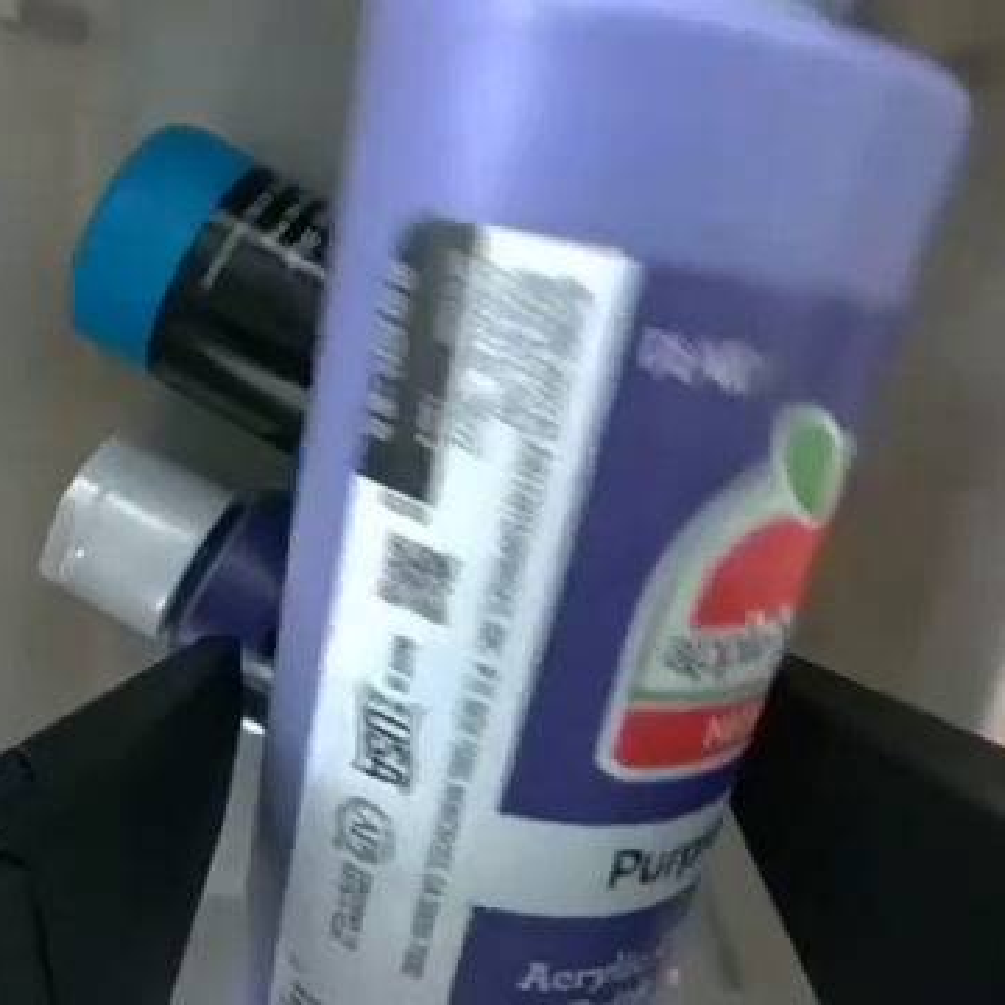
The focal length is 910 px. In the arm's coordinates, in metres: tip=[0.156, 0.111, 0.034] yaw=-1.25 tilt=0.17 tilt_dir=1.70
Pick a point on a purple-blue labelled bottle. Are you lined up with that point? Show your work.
Purple-blue labelled bottle: at (651, 171)
Going straight down, the gripper lands at: (479, 669)
Error right in the picture ~ 0.013 m
Error up in the picture ~ 0.055 m
Picture right, in the arm's axes = (cos(yaw), sin(yaw)) = (cos(-1.25), sin(-1.25)) = (0.315, -0.949)
Picture up, in the arm's axes = (-sin(yaw), cos(yaw)) = (0.949, 0.315)
Move = error right * picture right + error up * picture up = 0.013 * (0.315, -0.949) + 0.055 * (0.949, 0.315) = (0.056, 0.005) m
Target = tip + move = (0.156, 0.111) + (0.056, 0.005) = (0.212, 0.116) m
Distance to move = sqrt(0.056**2 + 0.005**2) = 0.056 m
Lined up (within 0.02 m)? 0.056 >= 0.02, so no
